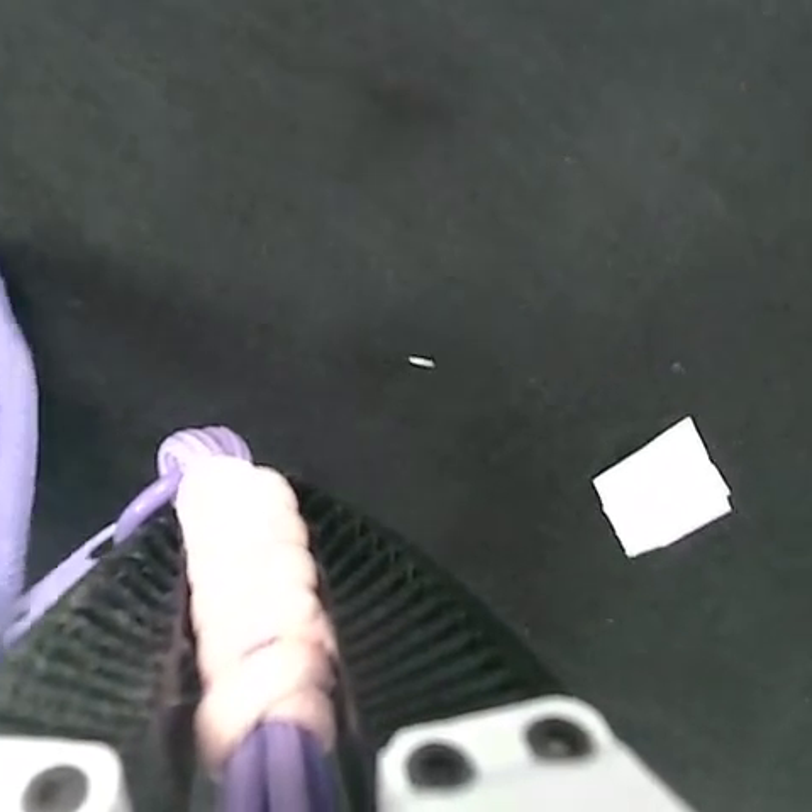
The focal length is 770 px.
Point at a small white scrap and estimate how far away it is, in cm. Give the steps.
Position in the image: (665, 490)
Edge pixels: (609, 517), (712, 463)
Apparent size = sqrt((712 - 609)^2 + (517 - 463)^2) = 116 px
True size: about 2.3 cm
Distance from the camera = focal length * true size / apparent size = 770 * 2.3 / 116 = 15.3 cm
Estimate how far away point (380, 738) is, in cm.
8.3
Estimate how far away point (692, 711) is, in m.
0.183
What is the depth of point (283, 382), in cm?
15.2
